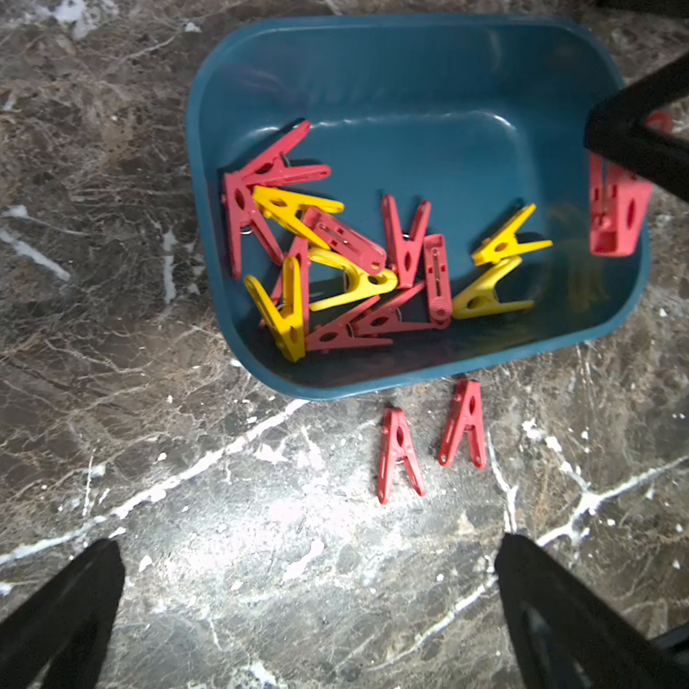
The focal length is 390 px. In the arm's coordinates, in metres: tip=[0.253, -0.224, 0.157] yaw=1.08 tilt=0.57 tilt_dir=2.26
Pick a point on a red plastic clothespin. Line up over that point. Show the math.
Red plastic clothespin: pixel (616, 214)
Spot straight below the gripper: (250, 436)
Offset right in the image ≈ 0.144 m
Offset up in the image ≈ 0.101 m
Image right, in the arm's axes = (cos(yaw), sin(yaw)) = (cos(1.08), sin(1.08)) = (0.471, 0.882)
Image up, in the arm's axes = (-sin(yaw), cos(yaw)) = (-0.882, 0.471)
Move = offset right × image right + offset up × image up = 0.144 × (0.471, 0.882) + 0.101 × (-0.882, 0.471) = (-0.021, 0.175) m
Goal = tip + move = (0.253, -0.224) + (-0.021, 0.175) = (0.232, -0.049) m
Length of the move = √((-0.021)² + 0.175²) = 0.176 m
Lined up before the move (within 0.02 m)? 0.176 ≥ 0.02, so no
